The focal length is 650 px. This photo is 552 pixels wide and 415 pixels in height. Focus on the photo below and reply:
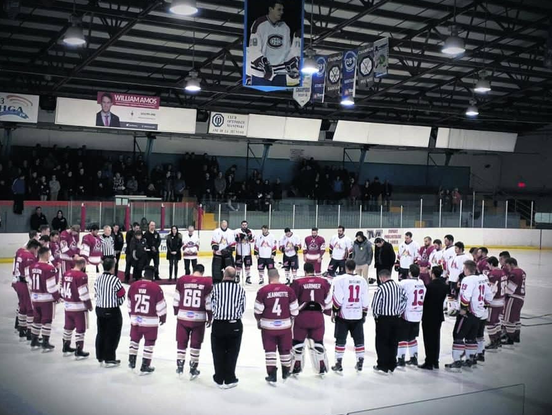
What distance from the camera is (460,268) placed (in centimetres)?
1222

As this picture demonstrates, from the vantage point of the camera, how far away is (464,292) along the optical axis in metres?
8.95

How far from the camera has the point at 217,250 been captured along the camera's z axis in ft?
52.1

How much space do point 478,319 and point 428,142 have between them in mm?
22299

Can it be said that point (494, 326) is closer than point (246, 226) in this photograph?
Yes

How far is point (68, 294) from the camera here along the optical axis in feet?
29.0

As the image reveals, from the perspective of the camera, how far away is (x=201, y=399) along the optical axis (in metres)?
7.52

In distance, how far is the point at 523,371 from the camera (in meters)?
9.13

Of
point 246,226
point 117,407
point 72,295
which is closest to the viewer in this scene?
point 117,407

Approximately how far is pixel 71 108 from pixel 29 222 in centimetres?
430

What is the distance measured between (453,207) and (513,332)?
60.5 feet

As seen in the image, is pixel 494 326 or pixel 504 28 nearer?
pixel 494 326

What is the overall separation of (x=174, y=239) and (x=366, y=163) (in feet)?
66.9

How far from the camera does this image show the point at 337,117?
2924 cm

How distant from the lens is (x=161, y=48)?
834 inches

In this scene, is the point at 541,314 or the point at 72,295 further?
the point at 541,314

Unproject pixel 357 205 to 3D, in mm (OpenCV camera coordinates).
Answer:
(3261, -85, 26076)

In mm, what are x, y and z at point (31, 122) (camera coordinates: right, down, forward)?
(-8171, -2816, 21619)

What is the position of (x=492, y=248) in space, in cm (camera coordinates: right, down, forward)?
(947, 180, 2855)

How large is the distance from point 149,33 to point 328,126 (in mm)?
10518

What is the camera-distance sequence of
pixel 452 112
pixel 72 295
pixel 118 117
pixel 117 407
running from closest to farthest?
1. pixel 117 407
2. pixel 72 295
3. pixel 118 117
4. pixel 452 112

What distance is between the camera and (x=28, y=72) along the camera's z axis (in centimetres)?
2016

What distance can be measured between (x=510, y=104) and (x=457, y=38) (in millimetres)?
17869
